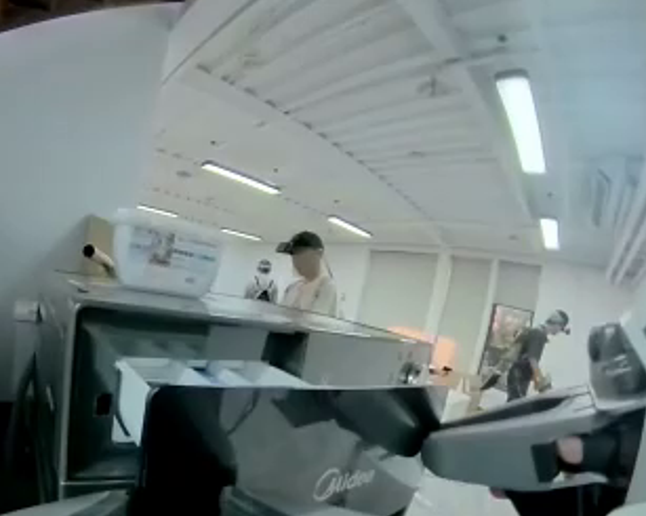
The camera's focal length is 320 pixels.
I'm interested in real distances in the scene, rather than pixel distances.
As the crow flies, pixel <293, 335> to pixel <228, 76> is 2.76 metres.
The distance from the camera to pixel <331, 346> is 0.32 metres.
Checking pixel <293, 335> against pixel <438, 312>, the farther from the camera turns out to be pixel <438, 312>.
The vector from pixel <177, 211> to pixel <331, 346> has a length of 5.43 metres.
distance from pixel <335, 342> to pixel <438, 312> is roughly 5.73 metres
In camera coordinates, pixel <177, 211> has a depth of 5.11 metres.
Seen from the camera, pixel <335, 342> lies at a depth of 0.33 metres.
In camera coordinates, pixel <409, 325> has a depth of 5.83 metres.
